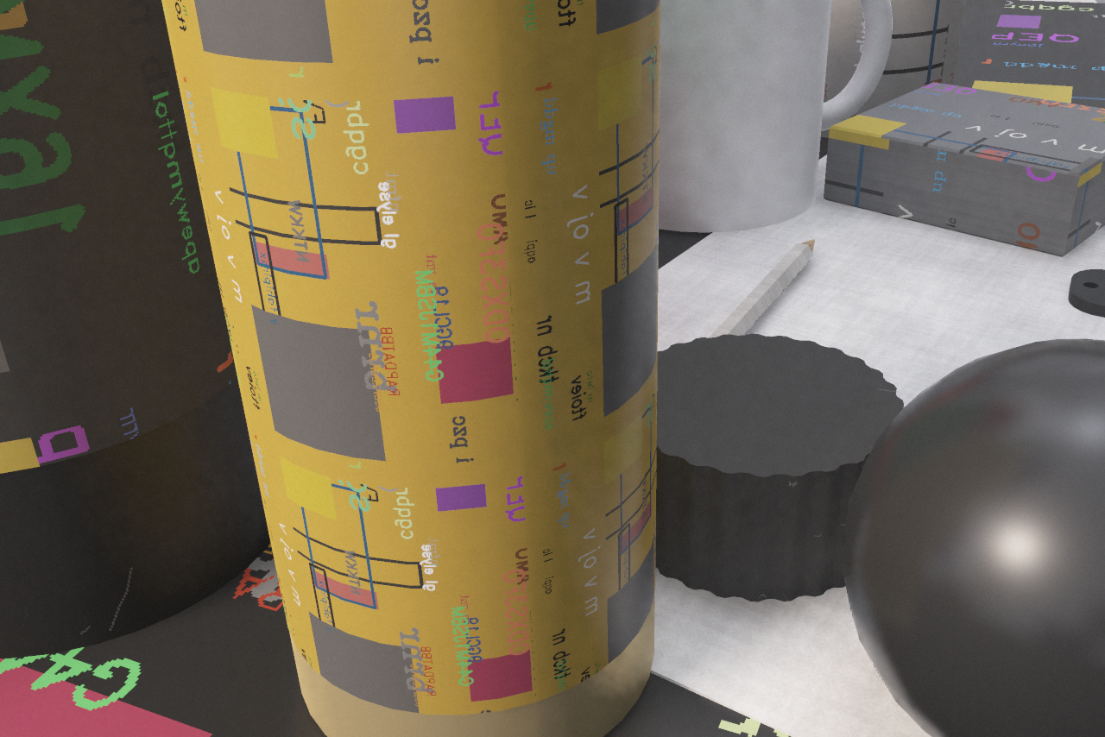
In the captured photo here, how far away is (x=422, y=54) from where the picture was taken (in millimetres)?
119

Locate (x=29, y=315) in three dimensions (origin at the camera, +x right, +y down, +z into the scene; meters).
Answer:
(-0.083, -0.008, 0.175)

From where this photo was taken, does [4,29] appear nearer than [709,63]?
Yes

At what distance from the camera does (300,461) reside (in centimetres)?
15.1

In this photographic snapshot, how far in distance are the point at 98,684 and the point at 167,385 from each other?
0.06m

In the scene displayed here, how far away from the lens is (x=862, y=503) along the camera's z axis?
16.1cm

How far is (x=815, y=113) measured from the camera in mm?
372

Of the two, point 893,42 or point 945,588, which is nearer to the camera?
point 945,588

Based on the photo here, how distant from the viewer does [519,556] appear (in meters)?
0.15

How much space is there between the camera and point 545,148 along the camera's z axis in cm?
12.8

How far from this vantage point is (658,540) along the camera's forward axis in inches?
8.41

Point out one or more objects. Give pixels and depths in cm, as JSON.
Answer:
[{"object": "box", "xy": [976, 165], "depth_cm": 35.0}]

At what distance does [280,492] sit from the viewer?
6.23 inches

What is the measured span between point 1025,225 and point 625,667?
0.24m

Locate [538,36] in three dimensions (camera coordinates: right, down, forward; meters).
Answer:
(-0.002, -0.037, 0.122)

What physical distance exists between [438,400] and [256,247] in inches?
1.16

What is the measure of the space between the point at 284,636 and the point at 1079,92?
18.09 inches
